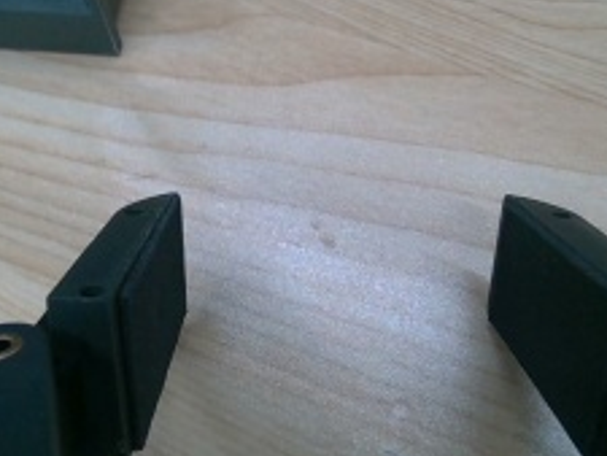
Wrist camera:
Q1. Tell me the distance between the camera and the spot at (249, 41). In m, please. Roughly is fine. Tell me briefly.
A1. It's about 0.14 m away.

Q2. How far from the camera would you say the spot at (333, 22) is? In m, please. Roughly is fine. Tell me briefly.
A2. Roughly 0.15 m.

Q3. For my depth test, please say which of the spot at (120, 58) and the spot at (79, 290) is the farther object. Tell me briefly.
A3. The spot at (120, 58) is more distant.

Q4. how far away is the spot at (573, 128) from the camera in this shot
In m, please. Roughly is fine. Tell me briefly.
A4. That's 0.13 m.

